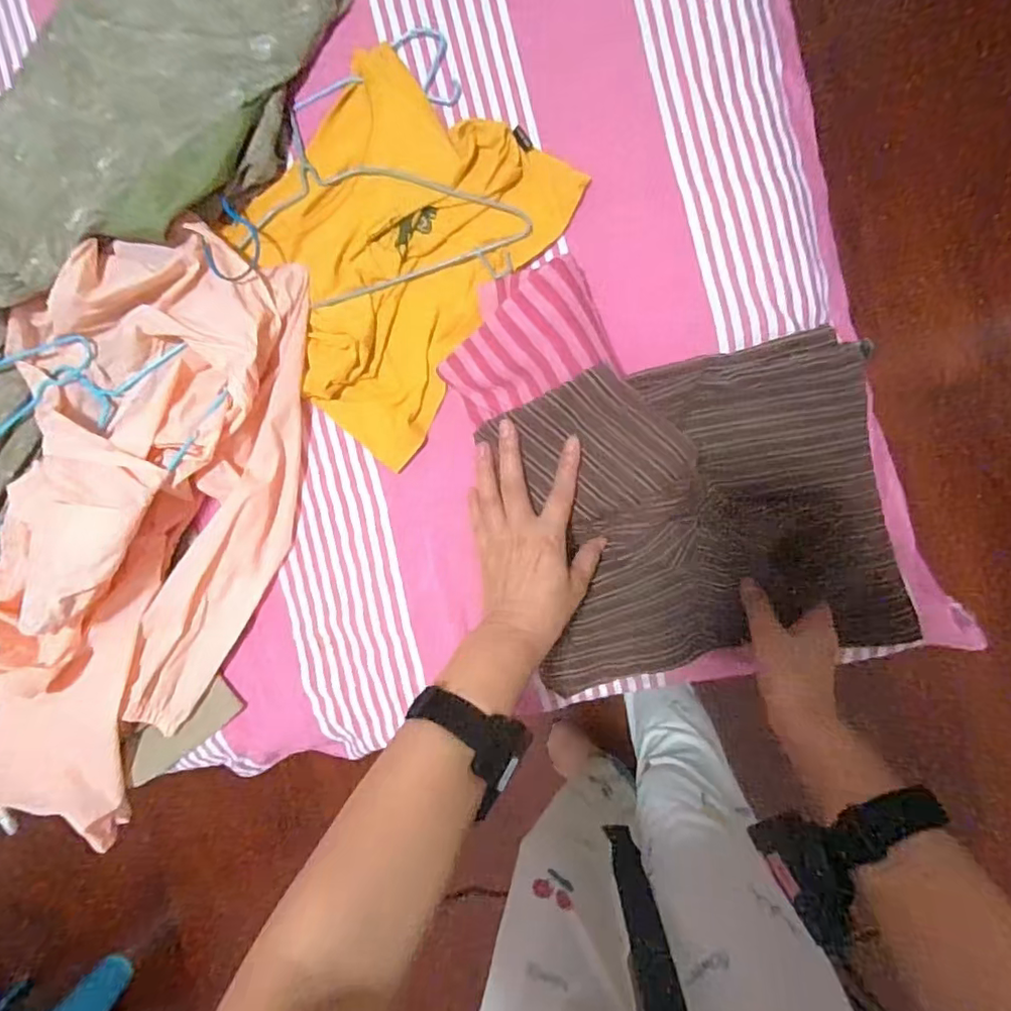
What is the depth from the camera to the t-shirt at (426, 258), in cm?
53.1
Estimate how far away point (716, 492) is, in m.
0.419
